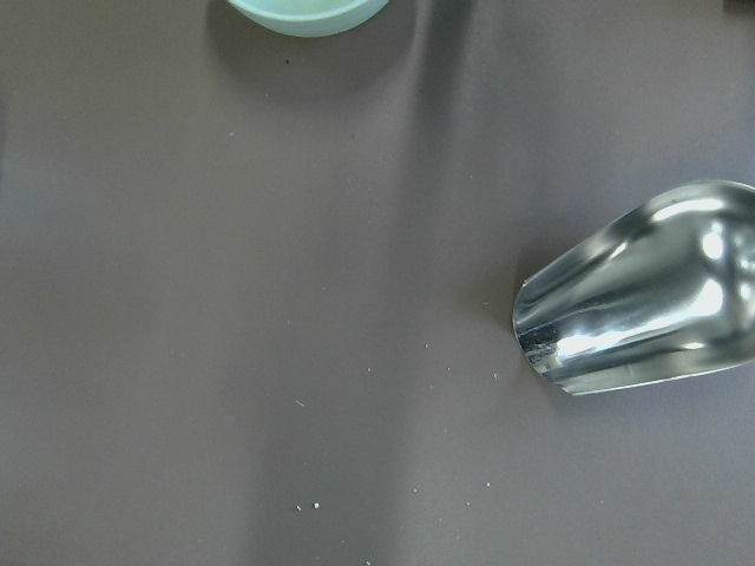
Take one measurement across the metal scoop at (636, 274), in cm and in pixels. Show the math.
Actual span ≈ 9.4 cm
Edge pixels: (626, 213), (654, 383)
Span in pixels = √((654 - 626)² + (383 - 213)²) = 172 px
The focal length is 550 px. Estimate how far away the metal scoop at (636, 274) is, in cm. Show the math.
Distance from the camera = focal length × actual span / span in pixels = 550 × 9.4 / 172 = 30.1 cm
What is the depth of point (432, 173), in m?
0.335
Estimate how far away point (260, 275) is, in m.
0.339
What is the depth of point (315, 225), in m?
0.338
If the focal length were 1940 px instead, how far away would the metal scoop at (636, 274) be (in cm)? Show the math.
Distance from the camera = focal length × actual span / span in pixels = 1940 × 9.4 / 172 = 106.0 cm
